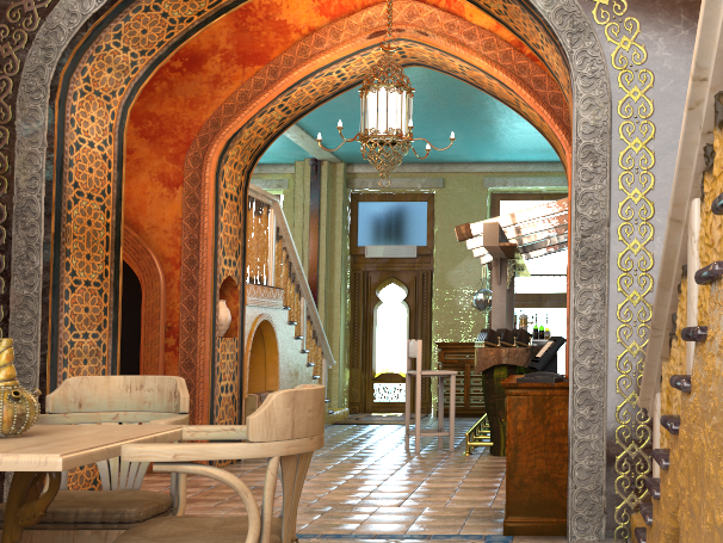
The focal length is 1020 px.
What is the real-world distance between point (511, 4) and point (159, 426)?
4.47 metres

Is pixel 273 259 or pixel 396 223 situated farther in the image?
pixel 396 223

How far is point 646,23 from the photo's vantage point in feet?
22.1

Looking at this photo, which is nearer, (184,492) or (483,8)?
(184,492)

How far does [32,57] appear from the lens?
24.5 feet

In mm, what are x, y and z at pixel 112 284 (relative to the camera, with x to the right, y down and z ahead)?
(-1899, 110, 8381)

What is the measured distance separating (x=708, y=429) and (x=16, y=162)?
562 centimetres

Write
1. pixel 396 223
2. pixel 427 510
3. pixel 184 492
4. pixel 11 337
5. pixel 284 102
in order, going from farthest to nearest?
pixel 396 223 > pixel 284 102 > pixel 427 510 > pixel 11 337 > pixel 184 492

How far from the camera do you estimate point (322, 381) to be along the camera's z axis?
15.8 m

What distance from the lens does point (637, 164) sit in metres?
6.69

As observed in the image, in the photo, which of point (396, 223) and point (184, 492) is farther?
point (396, 223)

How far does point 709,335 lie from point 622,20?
4142 mm

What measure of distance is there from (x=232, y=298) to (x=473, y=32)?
3.85m

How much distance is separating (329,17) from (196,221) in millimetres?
2421

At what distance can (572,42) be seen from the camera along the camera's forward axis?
6.74m

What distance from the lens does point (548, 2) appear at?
679 centimetres

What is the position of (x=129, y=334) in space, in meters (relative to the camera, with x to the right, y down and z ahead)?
(-2.44, 0.69, 11.54)

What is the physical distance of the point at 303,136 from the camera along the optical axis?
15.8m

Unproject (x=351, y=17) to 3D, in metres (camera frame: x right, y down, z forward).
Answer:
(-0.11, -2.51, 10.30)

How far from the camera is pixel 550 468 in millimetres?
6742

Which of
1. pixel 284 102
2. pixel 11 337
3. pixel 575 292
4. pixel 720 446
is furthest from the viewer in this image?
pixel 284 102

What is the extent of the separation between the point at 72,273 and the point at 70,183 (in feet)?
2.13

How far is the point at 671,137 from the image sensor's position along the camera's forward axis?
6653 mm
